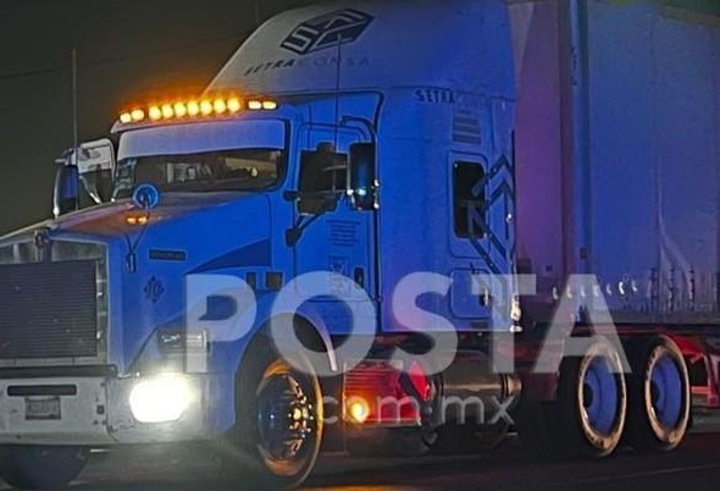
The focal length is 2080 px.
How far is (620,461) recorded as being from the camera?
1867 centimetres

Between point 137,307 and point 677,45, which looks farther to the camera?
point 677,45

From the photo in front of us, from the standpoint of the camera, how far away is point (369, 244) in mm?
17019

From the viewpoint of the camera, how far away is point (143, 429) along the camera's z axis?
1536 cm

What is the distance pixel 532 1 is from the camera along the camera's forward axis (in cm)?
1848

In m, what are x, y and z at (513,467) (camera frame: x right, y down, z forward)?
(1.35, 1.95, 18.28)

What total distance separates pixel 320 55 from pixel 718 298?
5046 mm

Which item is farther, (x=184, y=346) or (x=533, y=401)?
(x=533, y=401)

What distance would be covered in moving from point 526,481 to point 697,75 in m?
5.37

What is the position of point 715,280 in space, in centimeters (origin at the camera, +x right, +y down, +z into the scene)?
(348, 34, 2021)

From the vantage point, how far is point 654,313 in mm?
19467

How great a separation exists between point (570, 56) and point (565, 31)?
9.2 inches

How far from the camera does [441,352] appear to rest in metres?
17.8

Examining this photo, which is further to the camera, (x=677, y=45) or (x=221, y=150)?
(x=677, y=45)

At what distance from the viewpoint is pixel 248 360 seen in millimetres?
15862

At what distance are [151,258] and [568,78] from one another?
4703mm

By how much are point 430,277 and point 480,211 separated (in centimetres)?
88

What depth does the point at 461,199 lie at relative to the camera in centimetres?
1783

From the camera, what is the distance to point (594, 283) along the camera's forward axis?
61.2ft

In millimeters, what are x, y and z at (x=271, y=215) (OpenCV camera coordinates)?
(-693, -235, 16327)

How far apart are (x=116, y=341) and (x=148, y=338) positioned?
0.77 feet
